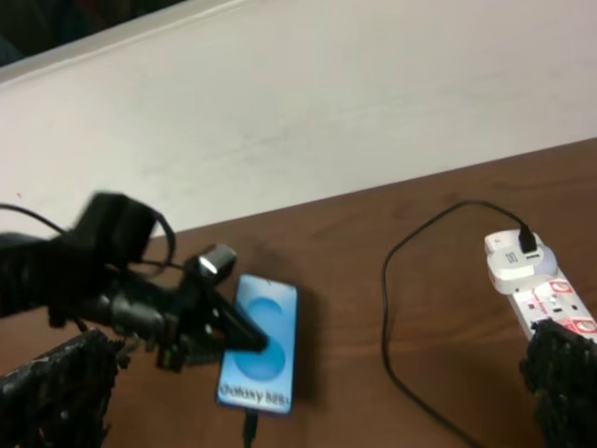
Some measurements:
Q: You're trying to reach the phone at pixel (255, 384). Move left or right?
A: Easy: left.
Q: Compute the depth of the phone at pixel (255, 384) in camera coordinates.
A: The depth is 0.400 metres.
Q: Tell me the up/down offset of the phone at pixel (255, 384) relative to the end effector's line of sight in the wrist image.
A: A correction of 0.244 metres down.
